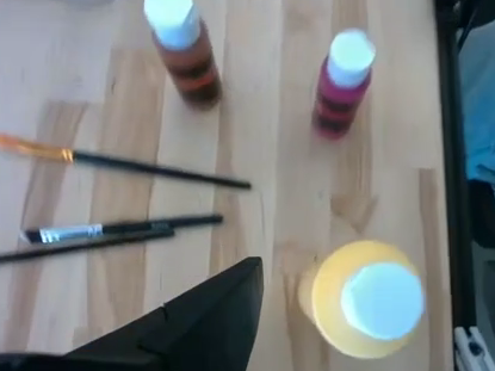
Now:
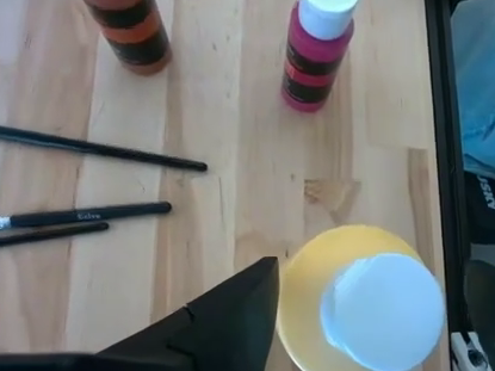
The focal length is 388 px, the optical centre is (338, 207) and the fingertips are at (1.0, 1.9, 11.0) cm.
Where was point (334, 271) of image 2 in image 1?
[350, 273]
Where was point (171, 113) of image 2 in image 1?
[222, 142]
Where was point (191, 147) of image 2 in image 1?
[238, 169]
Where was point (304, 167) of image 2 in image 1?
[330, 186]
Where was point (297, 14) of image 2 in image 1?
[326, 69]
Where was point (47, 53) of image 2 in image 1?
[126, 94]
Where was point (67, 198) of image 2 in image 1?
[142, 211]
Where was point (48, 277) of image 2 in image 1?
[128, 272]
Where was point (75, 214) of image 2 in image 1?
[149, 223]
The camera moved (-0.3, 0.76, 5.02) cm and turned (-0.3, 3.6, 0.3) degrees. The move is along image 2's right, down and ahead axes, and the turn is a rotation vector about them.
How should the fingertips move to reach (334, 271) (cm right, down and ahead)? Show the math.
Match in image 1: (350, 273)
Lens distortion: small
Without the rotation = (350, 273) rotated by (0.3, -3.6, -0.3) degrees = (326, 271)
Parallax in x = 326 − 334 = -8 px, too small to triangulate
Estimated depth ≈ 10.8 cm
Right of the camera = (x − centre x) × depth / focal length = (334 − 338) × 10.8 / 388 = -0.1 cm
Down from the camera = (y − centre y) × depth / focal length = (271 − 207) × 10.8 / 388 = 1.8 cm
From the fingertips = (right, down, depth) − fingertips = (-0.1, 1.8, 10.8) − (1.0, 1.9, 11.0) = (-1.1, -0.1, -0.2) cm
Between the fingers? yes
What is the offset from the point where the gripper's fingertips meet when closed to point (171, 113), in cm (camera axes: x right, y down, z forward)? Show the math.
Match in image 1: (222, 142)
Lens distortion: small
Without the rotation = (222, 142) rotated by (0.3, -3.6, -0.3) degrees = (194, 139)
Parallax in y = 139 − 113 = 26 px
Pixels from centre = 139 − 207 = -68 px
Depth = (focal length × move down − pixels from centre × move ahead) / parallax = (388 × 0.76 − (-68) × 5.02) / 26 = (294.88 − (-341.36)) / 26 = 636.24 / 26 = 24.5 cm
Right of the camera ≈ -10.7 cm
Down from the camera ≈ -6.0 cm
From the fingertips = (right, down, depth) − fingertips = (-10.7, -6.0, 24.5) − (1.0, 1.9, 11.0) = (-11.7, -7.9, 13.5) cm
Between the fingers? no
